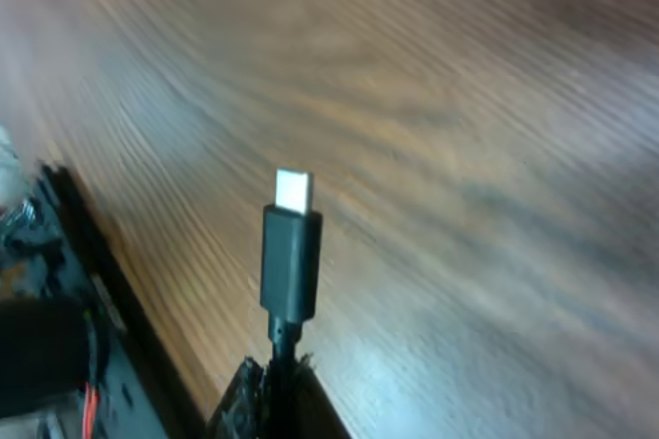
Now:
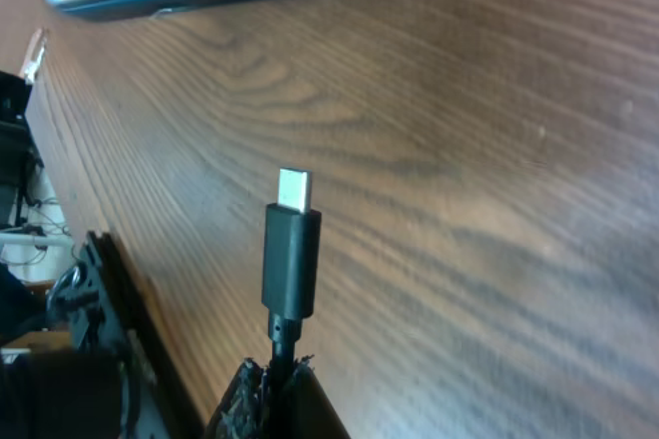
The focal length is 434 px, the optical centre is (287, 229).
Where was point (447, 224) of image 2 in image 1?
[454, 178]
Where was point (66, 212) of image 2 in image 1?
[10, 134]
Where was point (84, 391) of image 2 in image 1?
[45, 340]
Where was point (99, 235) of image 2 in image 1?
[54, 170]
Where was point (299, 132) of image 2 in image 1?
[288, 63]
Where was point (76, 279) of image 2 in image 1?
[31, 219]
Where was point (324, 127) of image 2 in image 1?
[318, 59]
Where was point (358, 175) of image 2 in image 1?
[355, 117]
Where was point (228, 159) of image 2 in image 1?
[204, 89]
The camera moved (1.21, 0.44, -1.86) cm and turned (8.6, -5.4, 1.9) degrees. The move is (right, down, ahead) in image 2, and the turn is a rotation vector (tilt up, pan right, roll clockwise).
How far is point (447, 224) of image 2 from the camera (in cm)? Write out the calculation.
Match in image 1: (454, 178)
Lens distortion: small
Without the rotation = (454, 178) rotated by (-8.6, 5.4, -1.9) degrees = (501, 236)
Disparity in x = 501 - 447 = 54 px
Pixels from centre = 501 - 287 = 214 px
Depth = (focal length * move right - pixels from centre * move ahead) / disparity = (434 * 1.21 - 214 * (-1.86)) / 54 = (525.14 - (-398.04)) / 54 = 923.18 / 54 = 17.1 cm
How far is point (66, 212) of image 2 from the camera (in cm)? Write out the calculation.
Match in image 1: (10, 134)
Lens distortion: small
Without the rotation = (10, 134) rotated by (-8.6, 5.4, -1.9) degrees = (67, 212)
Disparity in x = 67 - 66 = 1 px, too small to triangulate
Depth by eye ~ 48.8 cm
